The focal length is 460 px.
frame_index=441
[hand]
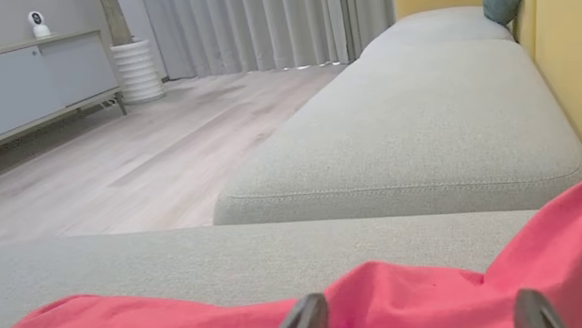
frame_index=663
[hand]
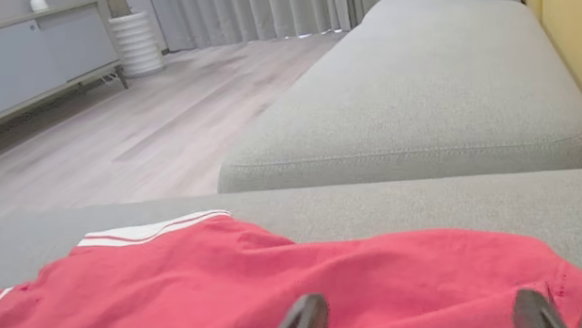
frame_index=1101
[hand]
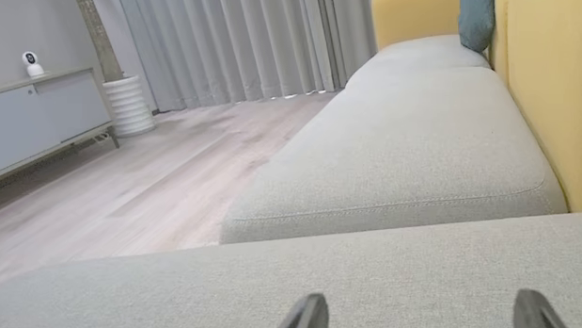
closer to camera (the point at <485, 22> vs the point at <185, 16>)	the point at <485, 22>
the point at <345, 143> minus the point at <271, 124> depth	-2.2 m
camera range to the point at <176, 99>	4.5 m
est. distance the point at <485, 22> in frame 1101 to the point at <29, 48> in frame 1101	2.8 m
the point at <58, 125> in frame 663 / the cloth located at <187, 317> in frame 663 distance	2.8 m
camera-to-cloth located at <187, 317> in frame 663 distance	0.3 m
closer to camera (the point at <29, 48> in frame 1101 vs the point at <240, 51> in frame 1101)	the point at <29, 48> in frame 1101
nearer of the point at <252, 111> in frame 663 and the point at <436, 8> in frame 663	the point at <436, 8> in frame 663
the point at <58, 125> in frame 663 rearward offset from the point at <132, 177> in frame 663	1.0 m
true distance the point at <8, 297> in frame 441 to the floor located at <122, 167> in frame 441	1.8 m
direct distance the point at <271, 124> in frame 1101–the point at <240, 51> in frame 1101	1.2 m
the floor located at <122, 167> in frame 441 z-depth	2.3 m
